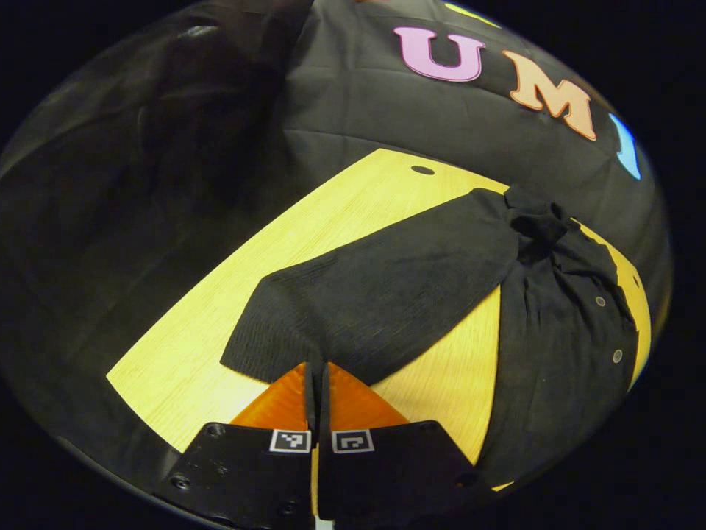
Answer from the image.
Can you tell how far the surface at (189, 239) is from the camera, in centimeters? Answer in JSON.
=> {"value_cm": 42.7}
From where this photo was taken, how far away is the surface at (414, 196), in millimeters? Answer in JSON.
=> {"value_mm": 334}
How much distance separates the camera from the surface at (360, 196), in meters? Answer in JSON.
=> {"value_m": 0.311}
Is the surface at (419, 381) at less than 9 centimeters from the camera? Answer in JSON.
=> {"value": false}
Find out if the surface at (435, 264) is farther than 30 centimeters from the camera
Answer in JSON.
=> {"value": false}
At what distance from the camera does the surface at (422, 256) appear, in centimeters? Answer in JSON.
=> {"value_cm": 22.0}
